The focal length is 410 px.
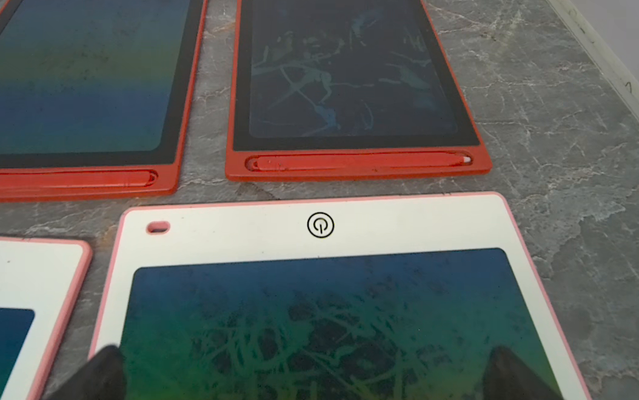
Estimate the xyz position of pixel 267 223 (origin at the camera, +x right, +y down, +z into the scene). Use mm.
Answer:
(-26, 9, 198)

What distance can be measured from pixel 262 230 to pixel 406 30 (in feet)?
0.60

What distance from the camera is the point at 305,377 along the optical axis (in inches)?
6.52

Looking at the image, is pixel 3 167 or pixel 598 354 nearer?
pixel 598 354

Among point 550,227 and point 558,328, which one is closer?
point 558,328

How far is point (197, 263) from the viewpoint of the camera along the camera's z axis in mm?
185

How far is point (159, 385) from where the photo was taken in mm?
160

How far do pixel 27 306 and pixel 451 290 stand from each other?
180 mm

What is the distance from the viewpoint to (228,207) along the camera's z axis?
7.89 inches

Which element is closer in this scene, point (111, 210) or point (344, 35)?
point (111, 210)

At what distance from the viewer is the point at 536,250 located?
0.21 metres

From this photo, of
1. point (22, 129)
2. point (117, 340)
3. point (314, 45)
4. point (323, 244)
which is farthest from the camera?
point (314, 45)

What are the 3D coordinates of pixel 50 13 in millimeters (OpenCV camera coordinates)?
(-197, -127, 273)

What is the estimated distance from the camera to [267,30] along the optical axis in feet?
0.91

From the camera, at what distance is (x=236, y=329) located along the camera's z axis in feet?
0.56

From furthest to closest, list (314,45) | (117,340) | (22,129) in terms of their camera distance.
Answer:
(314,45)
(22,129)
(117,340)

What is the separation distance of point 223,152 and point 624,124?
24.5 centimetres

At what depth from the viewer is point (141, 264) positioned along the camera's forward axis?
183mm

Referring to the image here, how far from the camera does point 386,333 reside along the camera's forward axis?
0.18 metres

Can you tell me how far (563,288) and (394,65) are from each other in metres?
0.15

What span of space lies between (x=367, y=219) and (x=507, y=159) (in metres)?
0.09

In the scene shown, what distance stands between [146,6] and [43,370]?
23.3 cm

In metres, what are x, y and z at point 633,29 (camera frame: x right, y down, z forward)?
(0.245, -0.126, 0.318)
